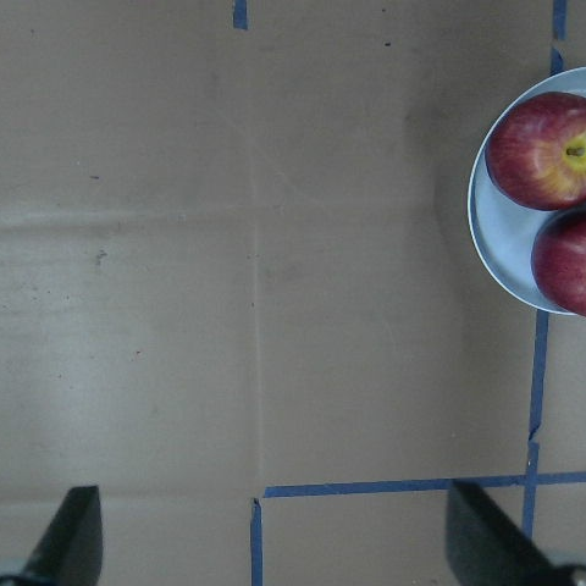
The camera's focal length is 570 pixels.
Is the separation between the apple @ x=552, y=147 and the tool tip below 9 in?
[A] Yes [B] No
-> B
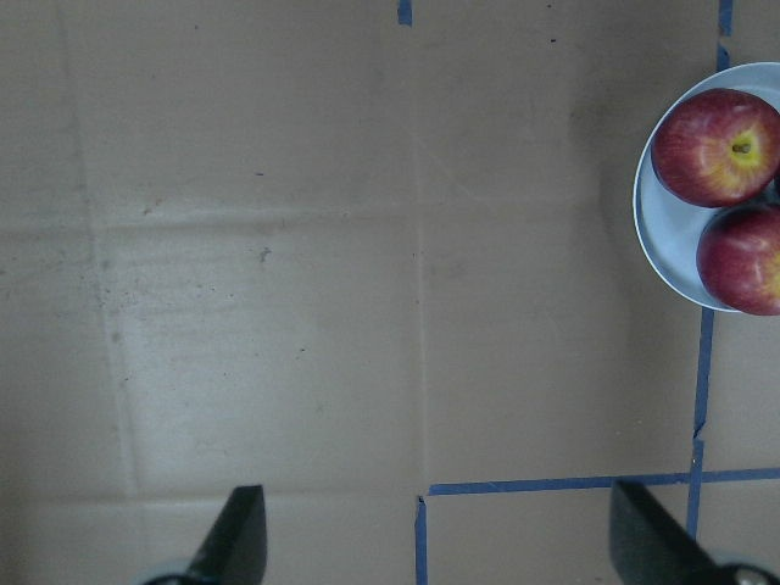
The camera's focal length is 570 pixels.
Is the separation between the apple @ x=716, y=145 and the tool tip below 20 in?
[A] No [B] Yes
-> B
